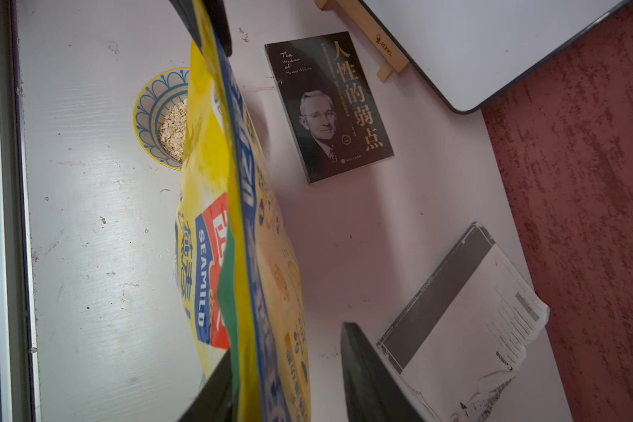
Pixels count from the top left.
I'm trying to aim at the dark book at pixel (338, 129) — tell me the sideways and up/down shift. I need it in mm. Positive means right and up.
60, 9
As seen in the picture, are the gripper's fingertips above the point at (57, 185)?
no
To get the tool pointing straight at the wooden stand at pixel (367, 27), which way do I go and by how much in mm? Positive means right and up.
103, 138
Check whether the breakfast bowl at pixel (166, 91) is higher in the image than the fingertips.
yes
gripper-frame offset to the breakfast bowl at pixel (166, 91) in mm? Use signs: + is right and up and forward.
-160, 64, 253
